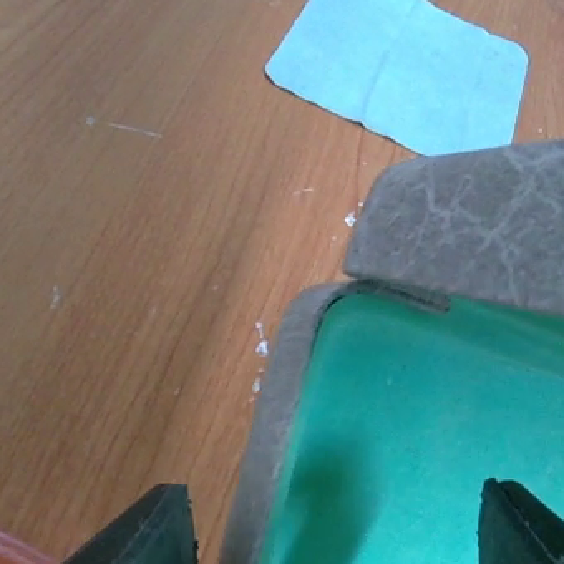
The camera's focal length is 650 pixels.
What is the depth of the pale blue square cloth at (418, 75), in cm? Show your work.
Real size ≈ 13.9 cm
Endpoints: (298, 18), (514, 120)
Apparent size = √((514 − 298)² + (120 − 18)²) = 239 px
Depth = focal length × real size ÷ apparent size = 650 × 13.9 ÷ 239 = 37.8 cm
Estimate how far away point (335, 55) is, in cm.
36.3
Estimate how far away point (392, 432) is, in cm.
9.9
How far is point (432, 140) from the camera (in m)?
0.351
